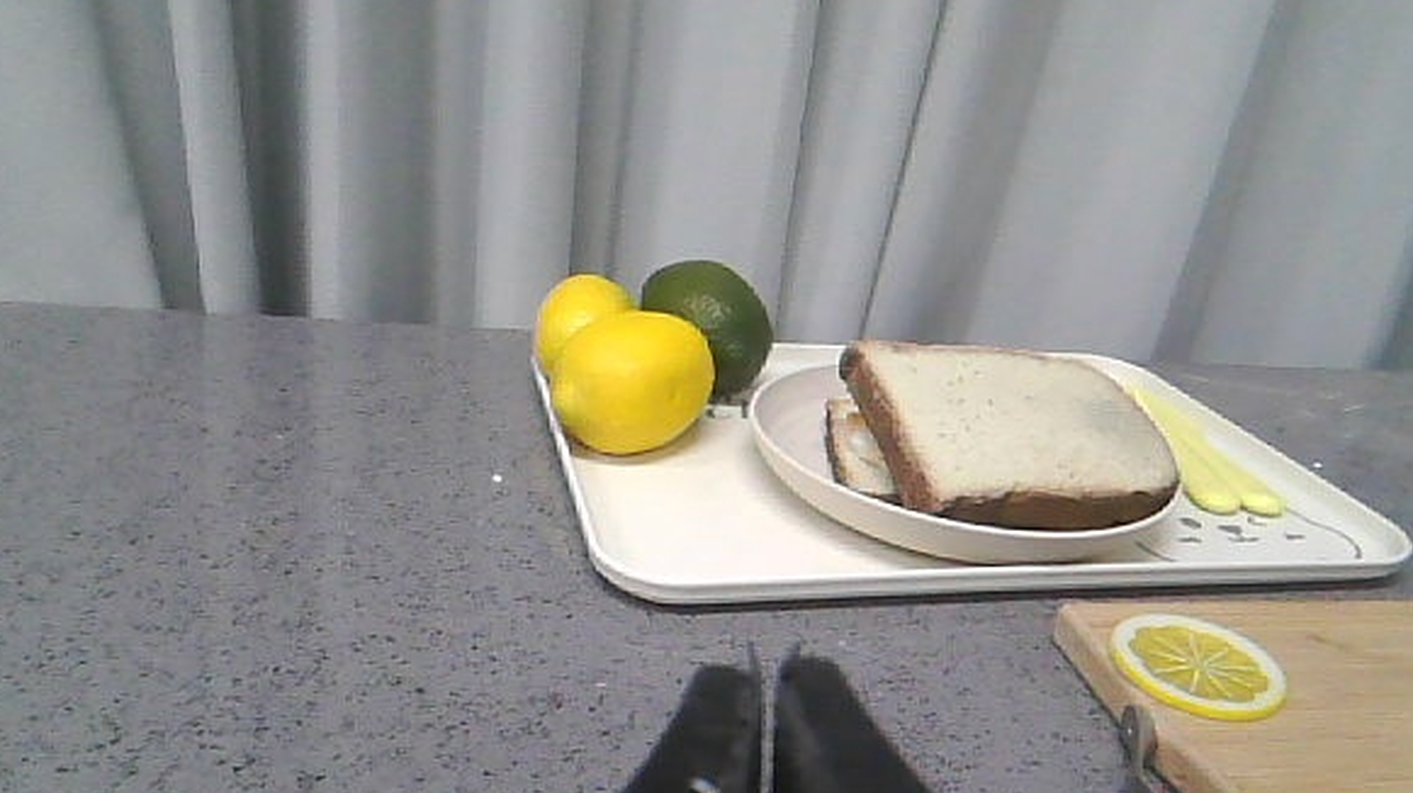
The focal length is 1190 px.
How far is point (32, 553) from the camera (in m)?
0.414
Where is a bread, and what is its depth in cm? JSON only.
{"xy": [991, 436], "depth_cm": 50.6}
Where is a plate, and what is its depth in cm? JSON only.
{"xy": [791, 405], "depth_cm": 61.0}
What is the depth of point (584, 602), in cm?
43.1
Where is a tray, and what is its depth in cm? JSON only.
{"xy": [689, 521], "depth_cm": 50.2}
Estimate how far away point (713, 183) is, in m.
0.700
